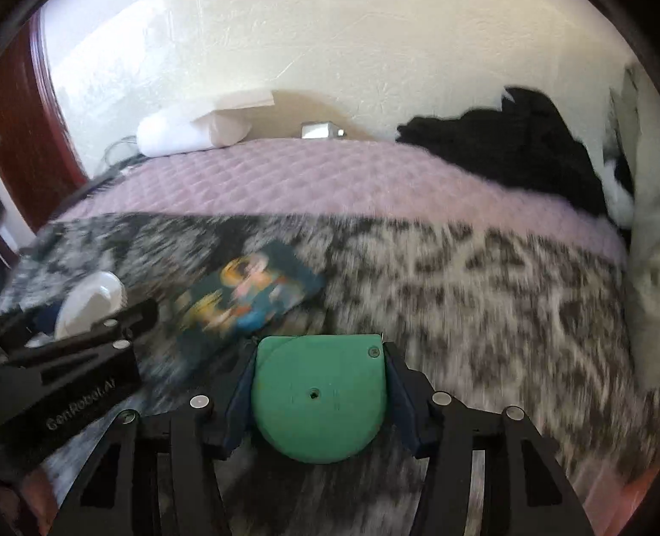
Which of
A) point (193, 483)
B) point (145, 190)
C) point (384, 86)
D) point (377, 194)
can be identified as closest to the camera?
point (193, 483)

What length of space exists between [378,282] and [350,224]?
0.057m

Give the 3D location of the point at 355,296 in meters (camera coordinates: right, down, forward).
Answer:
(0.015, 0.016, 0.151)

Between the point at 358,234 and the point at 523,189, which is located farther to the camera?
the point at 523,189

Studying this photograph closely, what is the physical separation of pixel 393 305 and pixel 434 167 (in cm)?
19.2

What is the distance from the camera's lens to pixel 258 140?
0.316 metres

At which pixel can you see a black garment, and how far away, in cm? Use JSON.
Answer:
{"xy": [517, 143], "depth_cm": 25.3}

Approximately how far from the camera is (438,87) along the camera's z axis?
0.975 feet

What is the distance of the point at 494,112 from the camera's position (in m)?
0.275

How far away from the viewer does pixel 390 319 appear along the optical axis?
0.141 m

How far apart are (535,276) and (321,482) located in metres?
0.199

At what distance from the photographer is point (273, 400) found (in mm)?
84

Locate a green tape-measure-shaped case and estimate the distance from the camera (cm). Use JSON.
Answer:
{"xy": [319, 394], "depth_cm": 8.6}

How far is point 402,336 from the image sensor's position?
13.4 cm

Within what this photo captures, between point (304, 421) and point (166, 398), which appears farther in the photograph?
point (166, 398)

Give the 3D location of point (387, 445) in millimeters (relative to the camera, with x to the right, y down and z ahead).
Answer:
(25, 75, 91)

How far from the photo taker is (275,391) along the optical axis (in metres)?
0.086

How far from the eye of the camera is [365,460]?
3.45 inches

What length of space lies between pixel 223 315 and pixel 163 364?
0.045 meters
